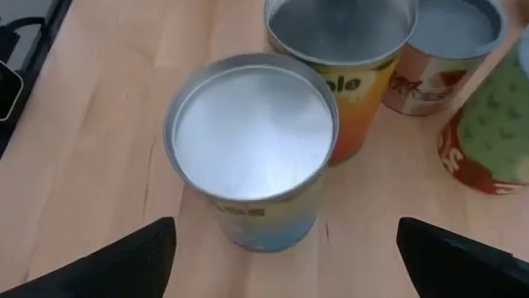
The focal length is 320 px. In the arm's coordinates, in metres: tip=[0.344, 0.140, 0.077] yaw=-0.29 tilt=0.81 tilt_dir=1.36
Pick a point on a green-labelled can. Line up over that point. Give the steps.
Green-labelled can: at (507, 139)
Spot straight below the gripper: (291, 270)
Offset right in the picture: about 0.111 m
Offset up in the picture: about 0.055 m
Picture right, in the arm's axes = (cos(yaw), sin(yaw)) = (cos(-0.29), sin(-0.29)) = (0.958, -0.286)
Picture up, in the arm's axes = (-sin(yaw), cos(yaw)) = (0.286, 0.958)
Move = offset right * picture right + offset up * picture up = 0.111 * (0.958, -0.286) + 0.055 * (0.286, 0.958) = (0.122, 0.021) m
New position = tip + move = (0.344, 0.140) + (0.122, 0.021) = (0.466, 0.161) m
Distance to move = sqrt(0.122^2 + 0.021^2) = 0.124 m
Lined up to begin with (within 0.02 m)? 0.124 >= 0.02, so no
